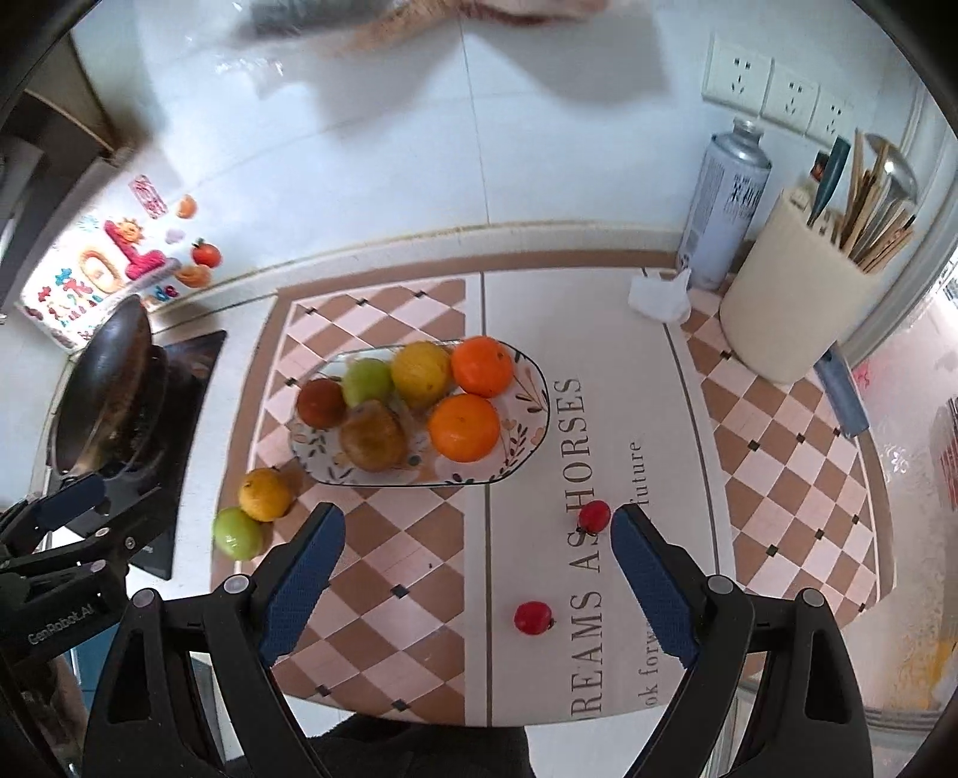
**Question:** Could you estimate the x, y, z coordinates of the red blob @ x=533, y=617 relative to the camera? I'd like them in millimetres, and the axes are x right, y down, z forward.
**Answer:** [48, 174, 269]

